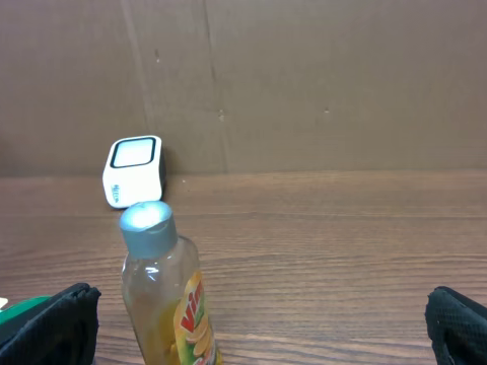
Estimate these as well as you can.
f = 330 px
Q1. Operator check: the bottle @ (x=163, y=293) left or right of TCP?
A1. left

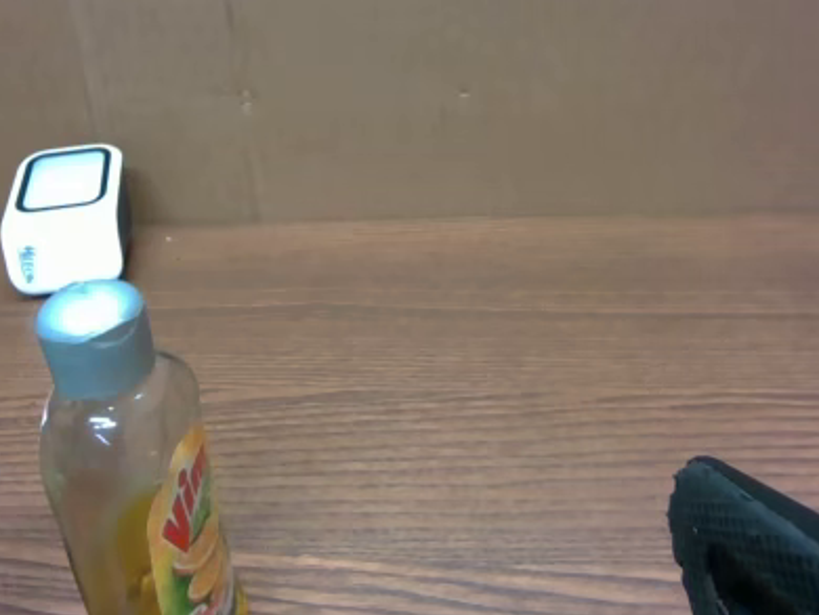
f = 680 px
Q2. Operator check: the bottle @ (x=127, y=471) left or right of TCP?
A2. left

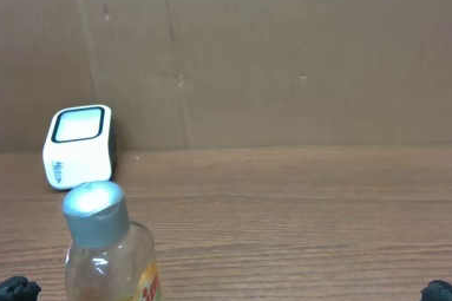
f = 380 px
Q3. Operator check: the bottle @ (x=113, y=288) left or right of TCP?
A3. left

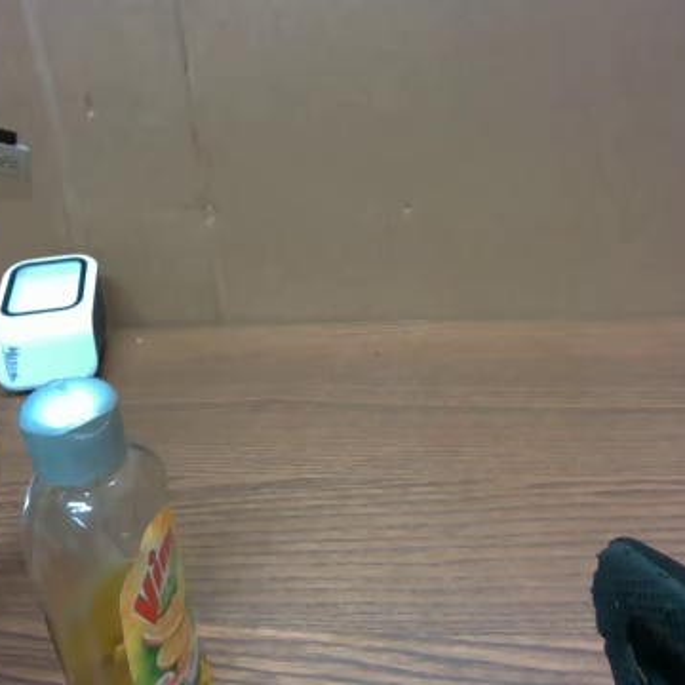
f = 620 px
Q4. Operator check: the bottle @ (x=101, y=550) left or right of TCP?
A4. left

